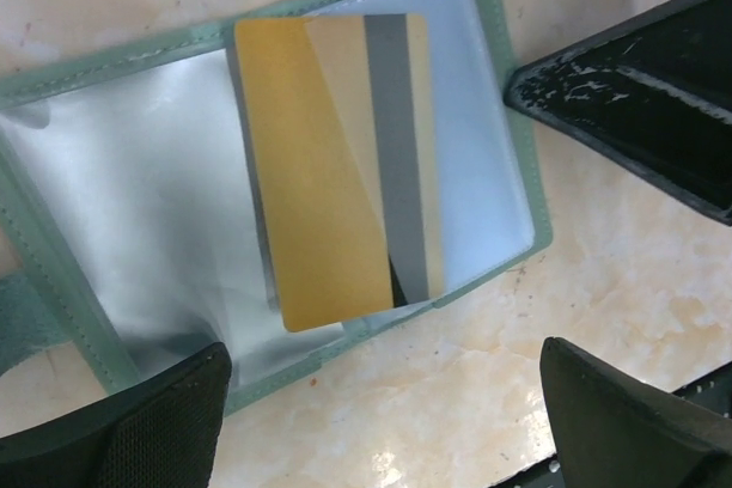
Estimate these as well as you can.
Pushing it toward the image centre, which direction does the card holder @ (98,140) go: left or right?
right
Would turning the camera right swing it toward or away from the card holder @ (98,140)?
away from
